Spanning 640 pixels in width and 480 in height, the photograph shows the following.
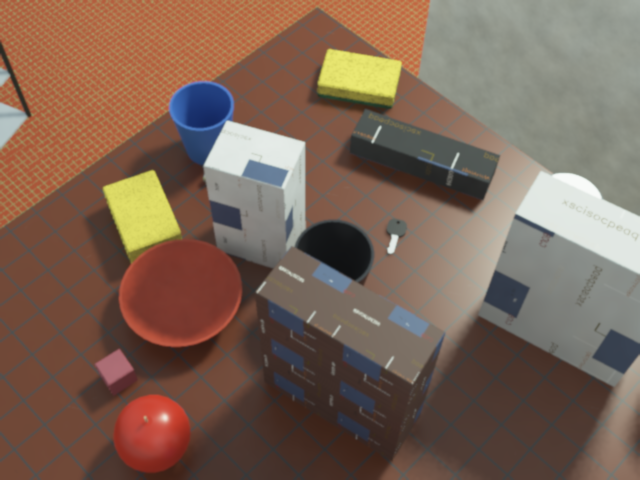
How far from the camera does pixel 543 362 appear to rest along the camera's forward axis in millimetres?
943

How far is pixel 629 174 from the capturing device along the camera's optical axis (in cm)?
141.1

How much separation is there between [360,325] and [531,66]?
0.832 m

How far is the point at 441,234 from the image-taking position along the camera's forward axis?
3.376ft

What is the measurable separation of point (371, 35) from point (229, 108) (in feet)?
3.703

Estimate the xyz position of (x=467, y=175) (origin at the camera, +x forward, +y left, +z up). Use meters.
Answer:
(1.030, -0.176, 0.077)

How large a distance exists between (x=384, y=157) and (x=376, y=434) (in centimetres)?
36.7

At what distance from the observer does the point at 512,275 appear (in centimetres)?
87.5

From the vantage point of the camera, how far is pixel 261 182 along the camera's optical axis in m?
0.861

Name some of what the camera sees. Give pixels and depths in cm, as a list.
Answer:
- sponge (359,79): 112.4 cm
- key (395,232): 102.5 cm

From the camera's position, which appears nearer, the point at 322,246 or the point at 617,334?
the point at 617,334

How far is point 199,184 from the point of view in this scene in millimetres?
1063

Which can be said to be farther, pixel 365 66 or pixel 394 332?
pixel 365 66

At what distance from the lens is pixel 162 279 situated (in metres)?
0.984

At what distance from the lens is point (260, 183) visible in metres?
0.863

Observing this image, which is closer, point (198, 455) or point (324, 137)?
point (198, 455)

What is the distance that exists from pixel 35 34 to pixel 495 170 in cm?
141.9

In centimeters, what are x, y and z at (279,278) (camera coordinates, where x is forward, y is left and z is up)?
(76.3, 3.6, -3.4)
